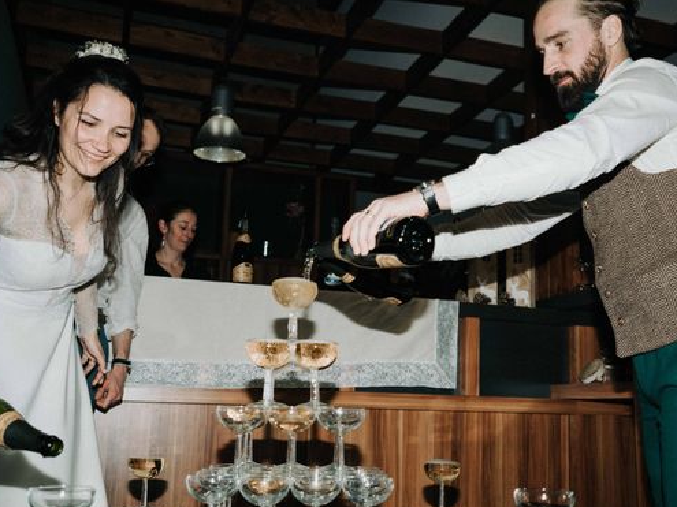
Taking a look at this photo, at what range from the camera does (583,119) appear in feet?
4.03

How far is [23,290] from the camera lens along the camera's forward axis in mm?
1674

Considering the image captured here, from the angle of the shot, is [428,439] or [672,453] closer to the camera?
[672,453]

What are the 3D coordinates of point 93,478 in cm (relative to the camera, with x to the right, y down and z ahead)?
(-60, 55, 170)

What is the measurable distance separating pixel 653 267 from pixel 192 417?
1797mm

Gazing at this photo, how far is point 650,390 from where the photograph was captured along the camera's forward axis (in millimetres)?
1362

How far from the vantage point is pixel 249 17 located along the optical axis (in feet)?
15.6

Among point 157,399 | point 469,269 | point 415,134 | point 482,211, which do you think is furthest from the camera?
point 415,134

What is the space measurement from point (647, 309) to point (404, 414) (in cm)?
155

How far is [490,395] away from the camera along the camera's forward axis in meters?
3.12

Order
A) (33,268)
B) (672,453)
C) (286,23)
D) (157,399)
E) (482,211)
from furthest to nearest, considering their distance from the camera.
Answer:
(286,23) → (157,399) → (482,211) → (33,268) → (672,453)

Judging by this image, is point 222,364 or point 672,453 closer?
point 672,453

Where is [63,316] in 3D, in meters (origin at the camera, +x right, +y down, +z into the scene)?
(-0.69, 0.16, 1.76)

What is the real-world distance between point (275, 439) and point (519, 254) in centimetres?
175

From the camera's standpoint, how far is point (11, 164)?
163cm

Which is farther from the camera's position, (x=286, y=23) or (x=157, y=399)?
(x=286, y=23)

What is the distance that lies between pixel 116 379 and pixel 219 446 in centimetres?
50

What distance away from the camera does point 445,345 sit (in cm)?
301

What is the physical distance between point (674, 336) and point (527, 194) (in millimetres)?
419

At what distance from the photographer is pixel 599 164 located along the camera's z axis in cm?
120

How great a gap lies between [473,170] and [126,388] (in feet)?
5.89

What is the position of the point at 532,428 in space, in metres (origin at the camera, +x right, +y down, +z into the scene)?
(0.84, 0.75, 2.89)

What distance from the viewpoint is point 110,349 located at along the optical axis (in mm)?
2529
